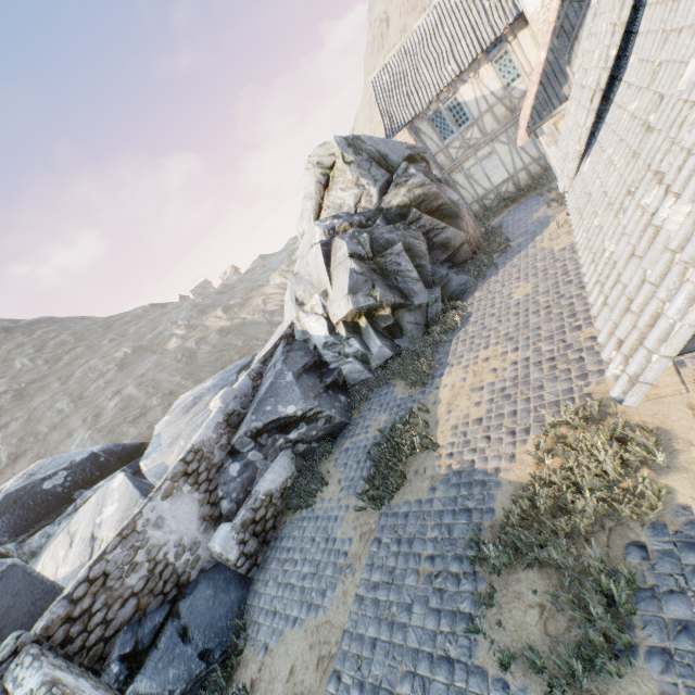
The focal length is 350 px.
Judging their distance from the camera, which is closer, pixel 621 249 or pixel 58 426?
pixel 621 249

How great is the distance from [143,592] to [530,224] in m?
15.9

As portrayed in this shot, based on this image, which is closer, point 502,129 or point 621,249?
point 621,249

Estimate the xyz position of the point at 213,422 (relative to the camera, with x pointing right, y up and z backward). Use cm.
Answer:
(-384, -216, -995)

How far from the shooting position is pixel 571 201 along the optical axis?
4.56 m

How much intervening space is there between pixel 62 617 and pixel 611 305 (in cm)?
968

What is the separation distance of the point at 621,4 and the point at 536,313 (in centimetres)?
585

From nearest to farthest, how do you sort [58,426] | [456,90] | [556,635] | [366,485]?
[556,635]
[366,485]
[456,90]
[58,426]

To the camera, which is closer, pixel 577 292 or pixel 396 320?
pixel 577 292

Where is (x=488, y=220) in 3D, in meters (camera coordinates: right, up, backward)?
(6.76, 6.08, -16.70)

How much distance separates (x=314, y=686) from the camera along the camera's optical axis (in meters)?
5.25

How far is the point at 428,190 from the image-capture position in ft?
43.5

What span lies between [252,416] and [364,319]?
483 cm

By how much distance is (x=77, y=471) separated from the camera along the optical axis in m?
14.7

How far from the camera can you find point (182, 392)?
130ft

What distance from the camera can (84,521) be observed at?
11.1m

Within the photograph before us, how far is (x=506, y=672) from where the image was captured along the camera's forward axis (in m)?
3.89

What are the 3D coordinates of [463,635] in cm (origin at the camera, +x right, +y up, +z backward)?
(148, -368, -444)

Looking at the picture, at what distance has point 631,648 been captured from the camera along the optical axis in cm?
340

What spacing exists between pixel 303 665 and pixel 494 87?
19454mm

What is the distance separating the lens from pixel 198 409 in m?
15.2

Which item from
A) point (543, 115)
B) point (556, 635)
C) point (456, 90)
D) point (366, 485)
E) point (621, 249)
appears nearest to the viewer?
point (621, 249)

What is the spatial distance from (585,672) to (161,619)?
302 inches
